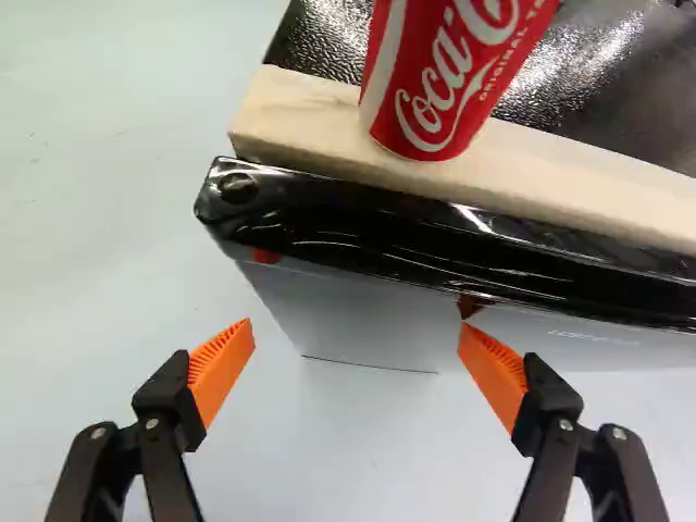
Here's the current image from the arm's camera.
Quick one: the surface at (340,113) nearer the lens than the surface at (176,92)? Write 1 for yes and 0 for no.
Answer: 1
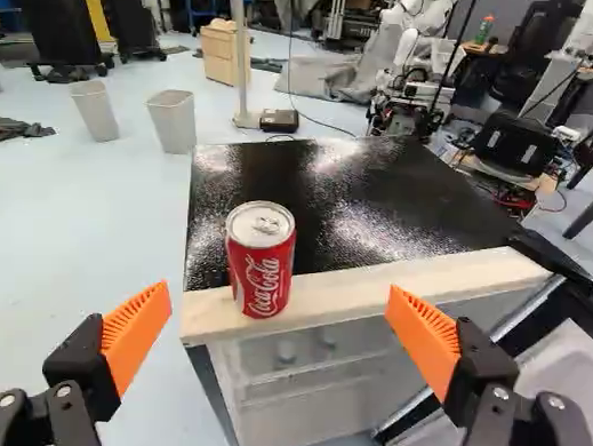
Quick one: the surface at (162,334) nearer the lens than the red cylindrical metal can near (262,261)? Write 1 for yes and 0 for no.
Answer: 0
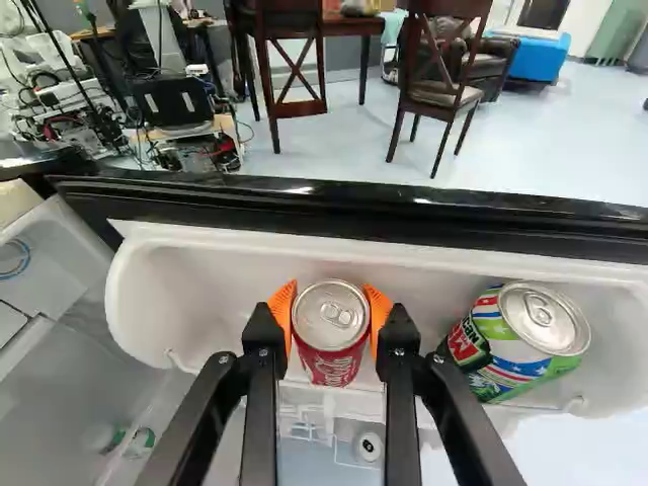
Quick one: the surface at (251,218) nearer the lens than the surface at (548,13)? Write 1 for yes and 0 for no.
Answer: 1
